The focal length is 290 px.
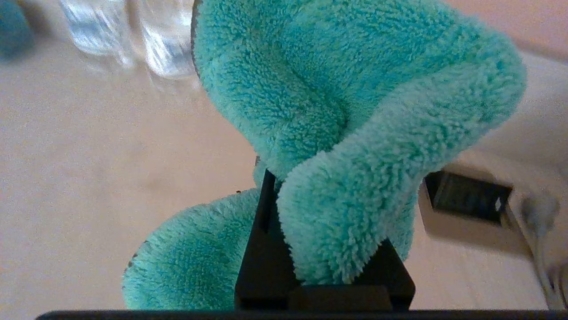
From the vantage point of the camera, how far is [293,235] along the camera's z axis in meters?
0.073

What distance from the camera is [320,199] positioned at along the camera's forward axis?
0.071 m

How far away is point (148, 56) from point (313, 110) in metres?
0.328

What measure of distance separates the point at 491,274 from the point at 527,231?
86mm

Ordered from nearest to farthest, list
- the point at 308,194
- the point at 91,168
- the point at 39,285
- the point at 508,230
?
1. the point at 308,194
2. the point at 39,285
3. the point at 91,168
4. the point at 508,230

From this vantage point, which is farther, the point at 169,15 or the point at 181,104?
the point at 181,104

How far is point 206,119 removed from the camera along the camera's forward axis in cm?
37.1

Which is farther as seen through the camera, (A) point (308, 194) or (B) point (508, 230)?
(B) point (508, 230)

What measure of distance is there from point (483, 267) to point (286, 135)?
342mm

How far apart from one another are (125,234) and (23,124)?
0.179 meters

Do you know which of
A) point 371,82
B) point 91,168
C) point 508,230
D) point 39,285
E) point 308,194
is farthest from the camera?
point 508,230

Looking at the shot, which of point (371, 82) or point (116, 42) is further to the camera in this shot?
point (116, 42)

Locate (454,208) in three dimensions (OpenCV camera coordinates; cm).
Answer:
(21.1, 6.0, 35.5)

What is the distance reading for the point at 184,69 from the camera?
0.349 m

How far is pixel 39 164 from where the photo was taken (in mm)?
281

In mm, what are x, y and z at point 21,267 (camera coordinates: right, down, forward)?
(-207, 84, 223)

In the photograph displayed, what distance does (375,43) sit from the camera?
3.53 inches

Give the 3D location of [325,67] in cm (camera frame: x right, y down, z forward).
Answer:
(1.4, -3.3, 10.0)

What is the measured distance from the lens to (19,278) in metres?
0.219

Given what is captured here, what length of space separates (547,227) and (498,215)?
4.8 centimetres

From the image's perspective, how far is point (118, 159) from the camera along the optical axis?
1.000 ft

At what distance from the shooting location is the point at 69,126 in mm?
317

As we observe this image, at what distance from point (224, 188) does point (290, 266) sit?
0.251 meters
